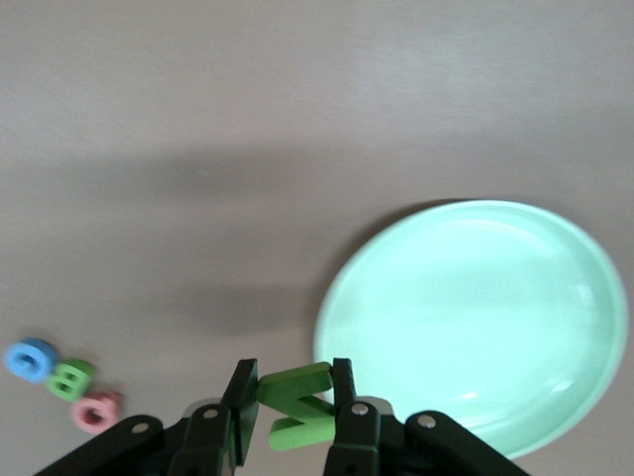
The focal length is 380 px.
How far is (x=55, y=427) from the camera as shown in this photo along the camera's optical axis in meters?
0.307

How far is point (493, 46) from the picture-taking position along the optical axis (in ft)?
0.735

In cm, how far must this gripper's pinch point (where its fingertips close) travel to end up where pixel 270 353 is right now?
12.5

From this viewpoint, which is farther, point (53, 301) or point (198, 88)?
point (53, 301)

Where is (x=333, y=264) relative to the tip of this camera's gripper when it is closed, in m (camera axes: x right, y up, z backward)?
(0.020, 0.043, -0.099)

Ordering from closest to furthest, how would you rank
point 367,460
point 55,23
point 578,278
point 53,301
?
point 367,460
point 55,23
point 578,278
point 53,301

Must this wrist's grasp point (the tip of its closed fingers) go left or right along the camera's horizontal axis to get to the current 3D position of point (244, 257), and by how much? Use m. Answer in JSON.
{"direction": "left", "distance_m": 0.041}

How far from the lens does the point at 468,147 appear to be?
24.0cm

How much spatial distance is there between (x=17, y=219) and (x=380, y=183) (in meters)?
0.246

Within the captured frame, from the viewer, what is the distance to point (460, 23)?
0.725 ft

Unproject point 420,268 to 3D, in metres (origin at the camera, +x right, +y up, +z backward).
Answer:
(0.068, -0.019, -0.258)

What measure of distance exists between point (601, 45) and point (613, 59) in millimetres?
11

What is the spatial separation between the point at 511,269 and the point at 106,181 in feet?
0.906

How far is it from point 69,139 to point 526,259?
309 mm

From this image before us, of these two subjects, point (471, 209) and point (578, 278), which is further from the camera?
point (578, 278)

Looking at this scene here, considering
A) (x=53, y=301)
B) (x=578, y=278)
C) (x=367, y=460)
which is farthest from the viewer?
(x=53, y=301)

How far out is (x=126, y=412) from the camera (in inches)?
11.88

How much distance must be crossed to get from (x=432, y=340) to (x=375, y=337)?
0.041 m

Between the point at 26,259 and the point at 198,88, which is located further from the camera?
the point at 26,259

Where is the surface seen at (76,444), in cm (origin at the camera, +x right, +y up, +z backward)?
(-19.9, -16.8, -31.2)

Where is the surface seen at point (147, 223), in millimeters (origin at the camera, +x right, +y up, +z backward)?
(-116, 11, -257)

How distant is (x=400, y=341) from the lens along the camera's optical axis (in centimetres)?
27.4

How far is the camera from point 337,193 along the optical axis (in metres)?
0.250

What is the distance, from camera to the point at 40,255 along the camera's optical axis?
265 millimetres

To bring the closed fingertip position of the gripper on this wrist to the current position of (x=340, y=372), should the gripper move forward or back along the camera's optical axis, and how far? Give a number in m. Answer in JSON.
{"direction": "back", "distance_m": 0.020}

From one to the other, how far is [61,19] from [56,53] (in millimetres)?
19

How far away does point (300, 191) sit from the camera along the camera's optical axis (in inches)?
9.83
